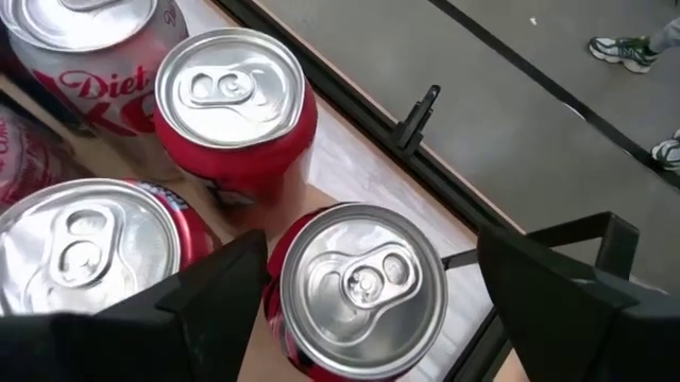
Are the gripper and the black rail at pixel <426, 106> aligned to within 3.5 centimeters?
No
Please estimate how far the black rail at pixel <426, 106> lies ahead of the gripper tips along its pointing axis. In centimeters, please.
22.0 centimeters
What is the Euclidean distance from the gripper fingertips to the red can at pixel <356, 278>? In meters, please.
0.011 meters
